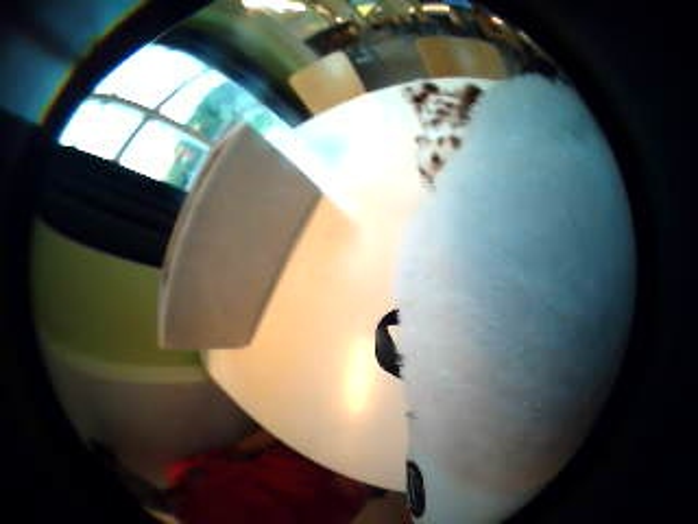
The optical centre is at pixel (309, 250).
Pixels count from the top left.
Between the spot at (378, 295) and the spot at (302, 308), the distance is 113 mm.
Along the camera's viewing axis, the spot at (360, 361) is 171 mm out.
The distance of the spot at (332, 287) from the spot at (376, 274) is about 61 mm.
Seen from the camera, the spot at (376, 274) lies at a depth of 194 mm.
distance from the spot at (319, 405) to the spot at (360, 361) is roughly 94 mm
